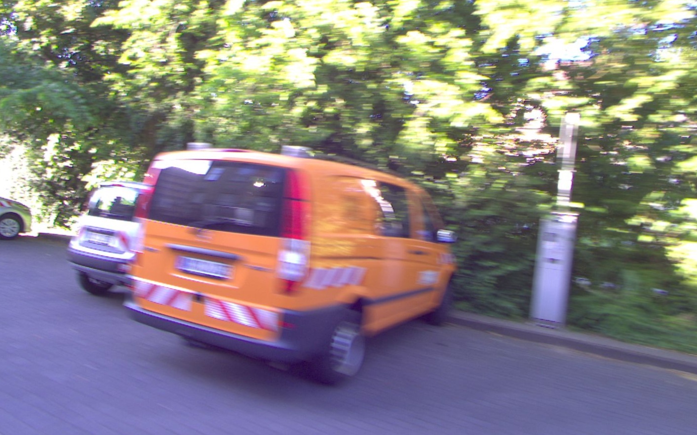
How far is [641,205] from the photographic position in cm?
897

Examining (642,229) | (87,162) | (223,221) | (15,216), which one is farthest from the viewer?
(87,162)

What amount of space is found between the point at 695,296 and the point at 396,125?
5.27m

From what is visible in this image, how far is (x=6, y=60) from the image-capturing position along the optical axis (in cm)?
961

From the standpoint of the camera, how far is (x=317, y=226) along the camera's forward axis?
368cm

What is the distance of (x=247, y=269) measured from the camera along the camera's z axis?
3.67 metres

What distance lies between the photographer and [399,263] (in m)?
5.16

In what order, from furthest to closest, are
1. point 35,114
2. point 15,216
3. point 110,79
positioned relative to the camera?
1. point 15,216
2. point 35,114
3. point 110,79

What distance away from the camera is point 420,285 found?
230 inches

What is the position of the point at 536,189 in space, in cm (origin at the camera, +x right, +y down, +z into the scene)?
(384, -55, 1018)

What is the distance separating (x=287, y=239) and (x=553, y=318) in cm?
536

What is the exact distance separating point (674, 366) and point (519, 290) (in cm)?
267

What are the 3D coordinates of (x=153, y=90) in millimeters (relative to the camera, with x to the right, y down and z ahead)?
(-4155, -2591, 10348)

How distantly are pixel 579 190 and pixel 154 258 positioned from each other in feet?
27.6

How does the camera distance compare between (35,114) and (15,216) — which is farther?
(15,216)

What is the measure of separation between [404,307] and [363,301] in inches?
40.3

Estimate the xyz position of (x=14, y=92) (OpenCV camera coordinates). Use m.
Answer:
(-5.92, -2.12, 8.56)

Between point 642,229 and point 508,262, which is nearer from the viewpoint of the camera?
point 508,262

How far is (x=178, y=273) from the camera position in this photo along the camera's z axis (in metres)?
3.96

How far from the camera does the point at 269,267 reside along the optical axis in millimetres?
3591

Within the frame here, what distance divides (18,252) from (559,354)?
10.3 m

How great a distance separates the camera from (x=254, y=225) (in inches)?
164

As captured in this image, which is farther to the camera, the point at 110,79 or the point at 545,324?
the point at 110,79
